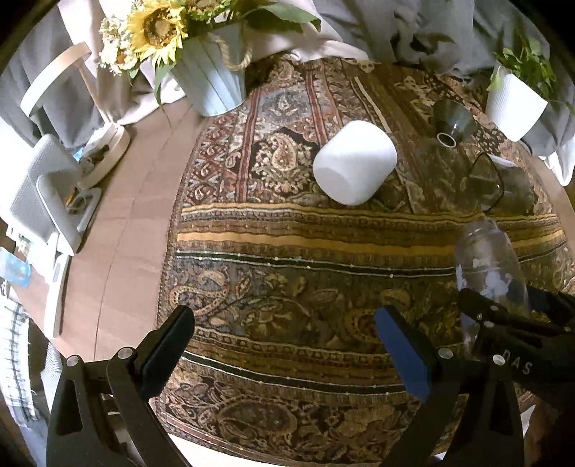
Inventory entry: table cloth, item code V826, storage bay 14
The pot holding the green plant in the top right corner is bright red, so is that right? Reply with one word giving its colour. No-white
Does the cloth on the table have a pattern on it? Yes, the cloth is patterned.
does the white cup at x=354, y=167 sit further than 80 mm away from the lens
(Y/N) Y.
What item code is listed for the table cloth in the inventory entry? Item code V826
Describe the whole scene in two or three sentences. A black gripper reaches over a table covered with a dark brown patterned cloth. A few cups and a clear, plastic-looking object sit on the cloth, with flowers in a bucket-like vase and a leafy plant at the back. Draped fabric hangs behind them, and some pale objects stand on the left.
